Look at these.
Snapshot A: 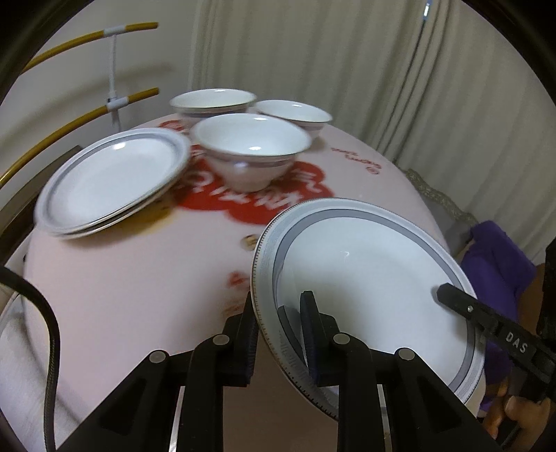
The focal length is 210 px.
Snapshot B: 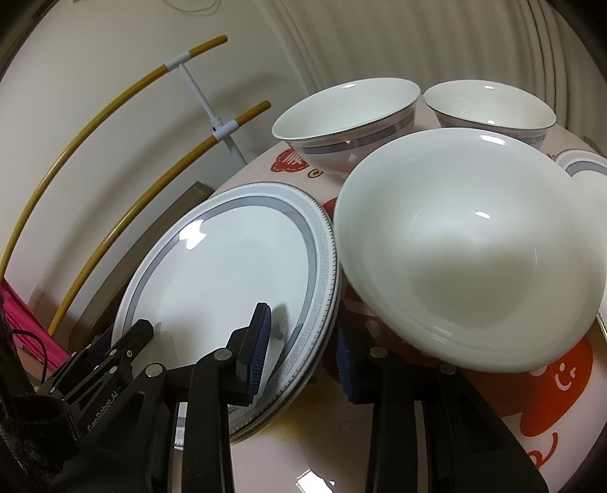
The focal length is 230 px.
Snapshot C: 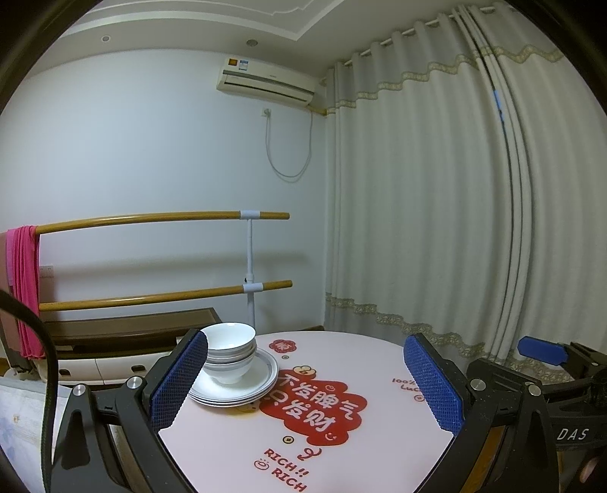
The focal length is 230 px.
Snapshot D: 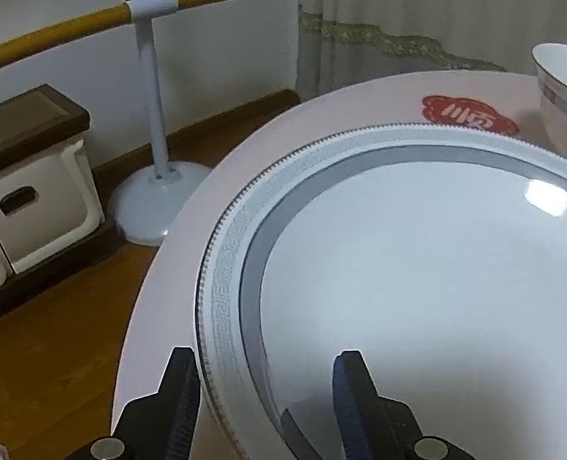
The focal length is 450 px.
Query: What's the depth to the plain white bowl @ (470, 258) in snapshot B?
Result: I'd say 0.094m.
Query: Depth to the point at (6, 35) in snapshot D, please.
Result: Close to 1.093m.
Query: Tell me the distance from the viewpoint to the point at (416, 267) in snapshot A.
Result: The point at (416, 267) in snapshot A sits about 0.185m away.
